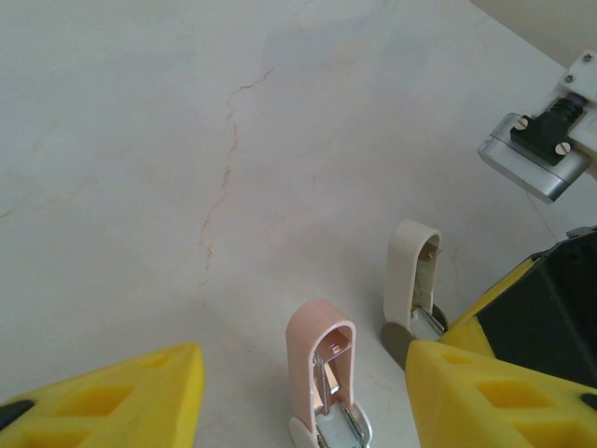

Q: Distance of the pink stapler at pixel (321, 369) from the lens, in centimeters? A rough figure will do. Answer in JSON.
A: {"result_cm": 14}
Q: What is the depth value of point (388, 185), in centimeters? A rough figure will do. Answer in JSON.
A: {"result_cm": 28}
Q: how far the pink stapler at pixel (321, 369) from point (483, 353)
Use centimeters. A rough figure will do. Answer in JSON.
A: {"result_cm": 7}
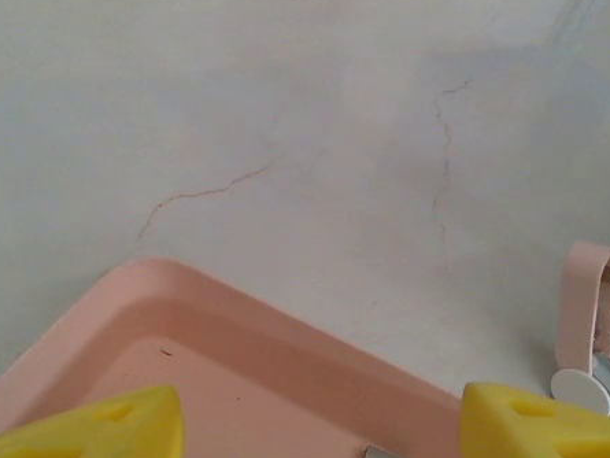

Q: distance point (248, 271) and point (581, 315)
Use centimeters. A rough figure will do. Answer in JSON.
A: {"result_cm": 15}
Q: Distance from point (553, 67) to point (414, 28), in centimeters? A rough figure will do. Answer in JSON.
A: {"result_cm": 14}
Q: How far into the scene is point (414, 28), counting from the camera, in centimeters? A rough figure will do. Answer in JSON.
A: {"result_cm": 49}
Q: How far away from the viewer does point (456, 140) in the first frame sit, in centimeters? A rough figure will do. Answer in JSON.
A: {"result_cm": 33}
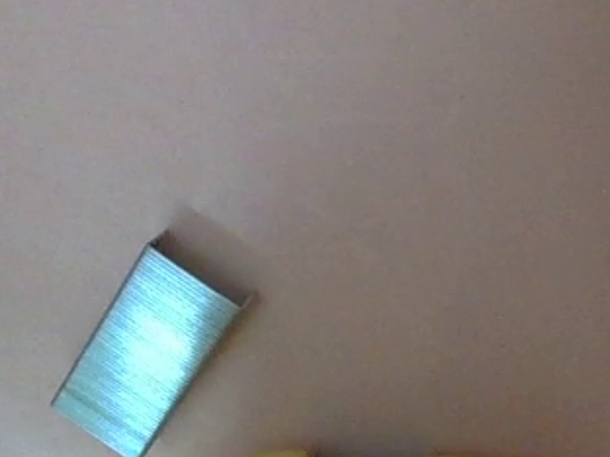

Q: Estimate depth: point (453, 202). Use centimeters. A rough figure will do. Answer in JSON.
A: {"result_cm": 8}
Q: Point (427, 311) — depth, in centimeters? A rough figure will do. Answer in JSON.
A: {"result_cm": 8}
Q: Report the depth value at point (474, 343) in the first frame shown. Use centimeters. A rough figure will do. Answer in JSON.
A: {"result_cm": 16}
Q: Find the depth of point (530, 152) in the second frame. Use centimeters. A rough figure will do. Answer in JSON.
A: {"result_cm": 39}
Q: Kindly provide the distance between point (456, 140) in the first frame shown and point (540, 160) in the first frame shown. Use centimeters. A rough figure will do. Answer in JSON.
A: {"result_cm": 19}
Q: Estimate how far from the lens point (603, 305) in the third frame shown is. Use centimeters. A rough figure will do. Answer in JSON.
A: {"result_cm": 8}
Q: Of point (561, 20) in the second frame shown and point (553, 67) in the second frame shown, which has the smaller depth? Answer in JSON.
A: {"result": "point (553, 67) in the second frame shown"}
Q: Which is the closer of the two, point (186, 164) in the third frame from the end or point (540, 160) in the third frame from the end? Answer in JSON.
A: {"result": "point (540, 160) in the third frame from the end"}
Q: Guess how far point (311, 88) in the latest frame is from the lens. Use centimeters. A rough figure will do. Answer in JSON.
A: {"result_cm": 8}
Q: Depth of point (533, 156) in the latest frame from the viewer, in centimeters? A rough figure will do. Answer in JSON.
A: {"result_cm": 8}
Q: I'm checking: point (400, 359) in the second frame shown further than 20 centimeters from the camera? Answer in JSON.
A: {"result": true}
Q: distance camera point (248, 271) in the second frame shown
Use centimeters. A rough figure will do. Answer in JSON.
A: {"result_cm": 26}
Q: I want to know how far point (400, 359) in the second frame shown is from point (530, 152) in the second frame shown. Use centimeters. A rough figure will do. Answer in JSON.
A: {"result_cm": 22}
